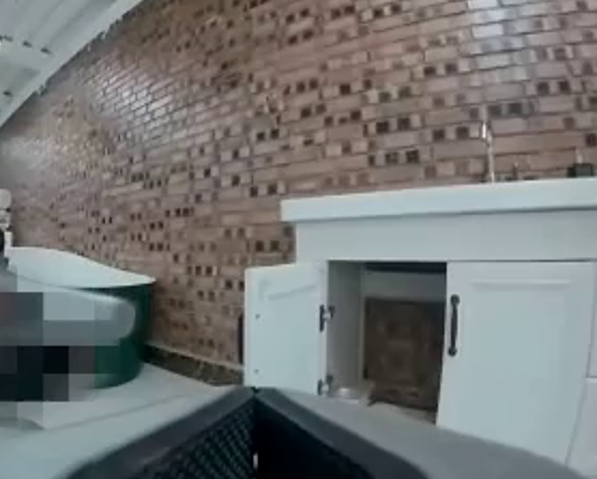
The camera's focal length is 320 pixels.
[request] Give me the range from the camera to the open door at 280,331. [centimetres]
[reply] 58.9 cm
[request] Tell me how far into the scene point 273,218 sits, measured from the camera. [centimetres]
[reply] 134.0 cm
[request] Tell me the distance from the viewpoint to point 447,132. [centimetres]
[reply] 104.3 cm
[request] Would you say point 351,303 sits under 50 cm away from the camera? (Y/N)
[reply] N
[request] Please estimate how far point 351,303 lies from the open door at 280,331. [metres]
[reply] 0.458 m
